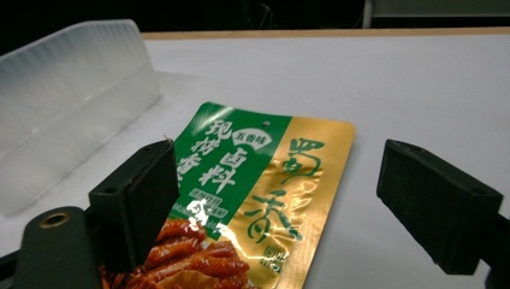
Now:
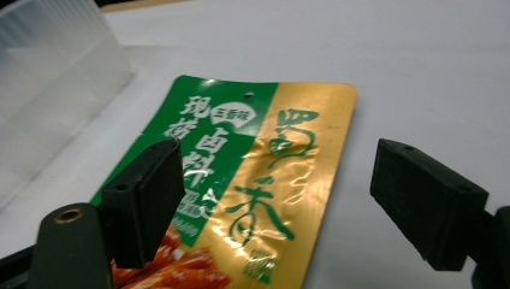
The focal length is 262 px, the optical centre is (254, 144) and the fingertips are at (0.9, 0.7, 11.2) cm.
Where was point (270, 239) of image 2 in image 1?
[281, 238]
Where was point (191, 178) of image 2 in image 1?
[216, 186]
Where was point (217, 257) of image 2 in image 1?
[237, 249]
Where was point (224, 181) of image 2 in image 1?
[244, 190]
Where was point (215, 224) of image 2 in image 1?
[236, 224]
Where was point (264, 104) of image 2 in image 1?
[278, 132]
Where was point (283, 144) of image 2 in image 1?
[294, 165]
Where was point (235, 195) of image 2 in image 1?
[253, 203]
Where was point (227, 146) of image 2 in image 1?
[247, 163]
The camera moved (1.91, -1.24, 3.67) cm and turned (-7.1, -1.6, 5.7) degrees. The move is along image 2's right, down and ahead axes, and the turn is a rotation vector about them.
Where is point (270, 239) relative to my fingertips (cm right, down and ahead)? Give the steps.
In image 1: (281, 238)
Lens distortion: small
Without the rotation = (281, 238) rotated by (7.1, 1.6, -5.7) degrees = (295, 200)
Parallax in y = 200 - 239 = -39 px
Pixels from centre = 200 - 144 = 56 px
Depth = (focal length * move down - pixels from centre * move ahead) / parallax = (262 * (-1.24) - 56 * 3.67) / (-39) = (-324.88 - 205.52) / (-39) = -530.4 / (-39) = 13.6 cm
Right of the camera = (x - centre x) * depth / focal length = (270 - 254) * 13.6 / 262 = 0.8 cm
Down from the camera = (y - centre y) * depth / focal length = (239 - 144) * 13.6 / 262 = 4.9 cm
From the fingertips = (right, down, depth) - fingertips = (0.8, 4.9, 13.6) - (0.9, 0.7, 11.2) = (-0.1, 4.2, 2.4) cm
Between the fingers? no
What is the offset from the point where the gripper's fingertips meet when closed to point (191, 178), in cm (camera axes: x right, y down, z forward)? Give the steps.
In image 1: (216, 186)
Lens distortion: small
Without the rotation = (216, 186) rotated by (7.1, 1.6, -5.7) degrees = (227, 156)
Parallax in x = 227 - 191 = 36 px
Pixels from centre = 227 - 254 = -27 px
Depth = (focal length * move right - pixels from centre * move ahead) / parallax = (262 * 1.91 - (-27) * 3.67) / 36 = (500.42 - (-99.09)) / 36 = 599.51 / 36 = 16.7 cm
Right of the camera = (x - centre x) * depth / focal length = (191 - 254) * 16.7 / 262 = -4.0 cm
Down from the camera = (y - centre y) * depth / focal length = (178 - 144) * 16.7 / 262 = 2.2 cm
From the fingertips = (right, down, depth) - fingertips = (-4.0, 2.2, 16.7) - (0.9, 0.7, 11.2) = (-4.9, 1.5, 5.5) cm
Between the fingers? no
